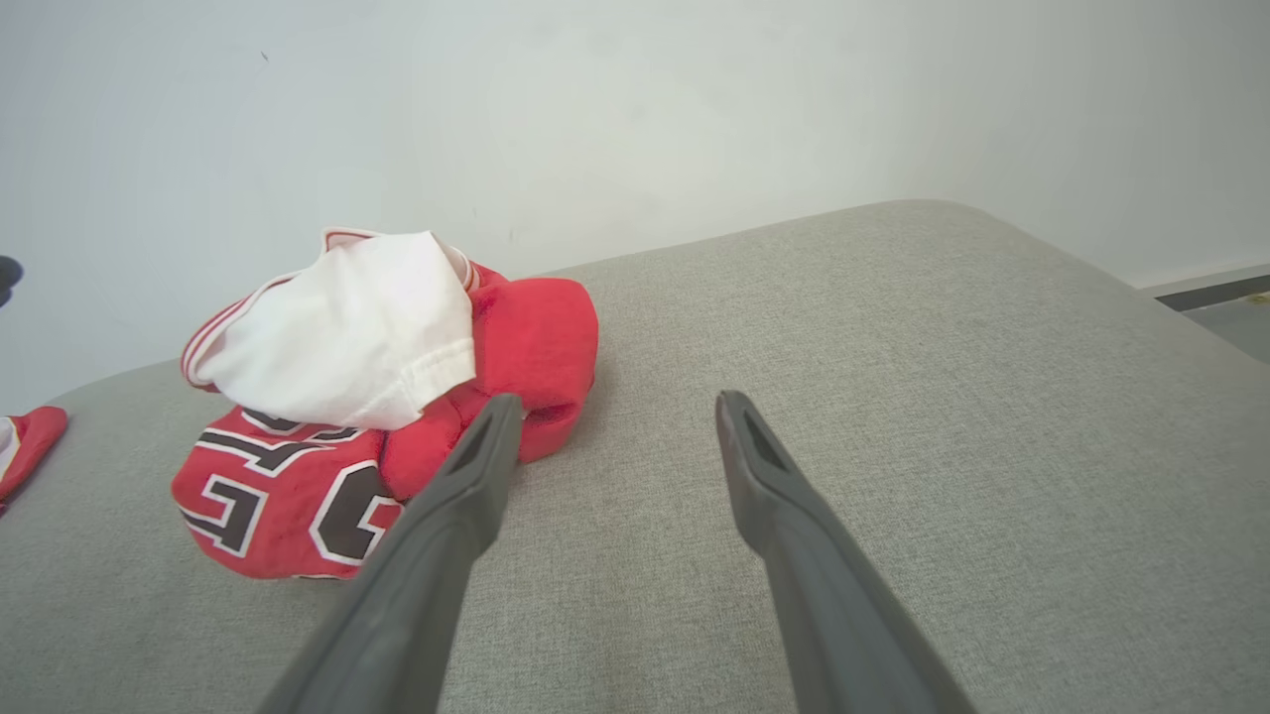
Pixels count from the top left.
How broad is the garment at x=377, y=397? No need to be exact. That'd be about 12 cm.
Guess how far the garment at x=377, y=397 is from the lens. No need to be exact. Close to 20 cm.
